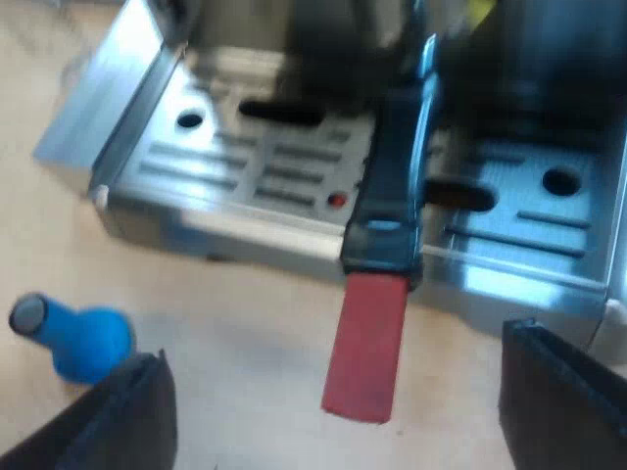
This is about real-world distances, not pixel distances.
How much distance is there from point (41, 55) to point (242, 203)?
0.779ft

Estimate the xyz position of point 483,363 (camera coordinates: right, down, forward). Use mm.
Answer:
(88, 64, 328)

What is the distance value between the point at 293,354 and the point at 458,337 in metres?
0.096

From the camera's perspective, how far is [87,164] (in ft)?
1.259

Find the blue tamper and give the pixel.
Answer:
(79, 338)

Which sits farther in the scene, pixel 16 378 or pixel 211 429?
pixel 16 378

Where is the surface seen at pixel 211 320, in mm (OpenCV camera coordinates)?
(-69, 47, 373)

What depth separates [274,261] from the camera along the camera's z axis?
13.54 inches

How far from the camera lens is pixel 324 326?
356 mm

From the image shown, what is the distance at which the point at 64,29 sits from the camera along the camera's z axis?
448mm

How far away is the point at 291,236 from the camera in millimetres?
327

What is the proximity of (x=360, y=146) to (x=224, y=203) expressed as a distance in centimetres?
8.4

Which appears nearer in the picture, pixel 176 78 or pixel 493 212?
pixel 493 212

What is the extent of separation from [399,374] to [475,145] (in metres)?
0.133

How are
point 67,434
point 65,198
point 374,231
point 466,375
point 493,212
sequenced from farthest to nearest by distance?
point 65,198 > point 466,375 > point 493,212 > point 374,231 > point 67,434

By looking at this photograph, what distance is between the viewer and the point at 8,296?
413 mm

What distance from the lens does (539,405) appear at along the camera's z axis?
0.094m

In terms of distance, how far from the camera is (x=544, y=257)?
11.36 inches
